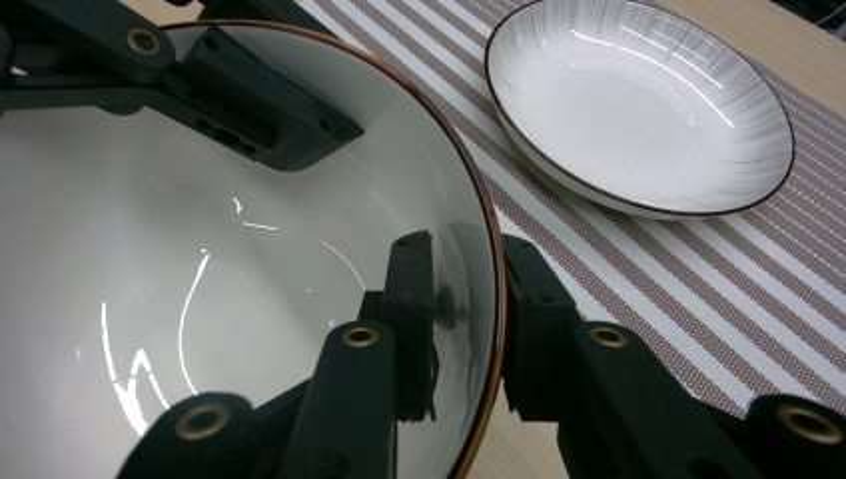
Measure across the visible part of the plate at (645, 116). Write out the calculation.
Real size ≈ 17.8 cm
Edge pixels: (491, 36), (782, 182)
Size in the image = √((782 − 491)² + (182 − 36)²) = 326 px
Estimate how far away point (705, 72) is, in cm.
28.9
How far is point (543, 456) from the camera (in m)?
0.177
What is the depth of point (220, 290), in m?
0.142
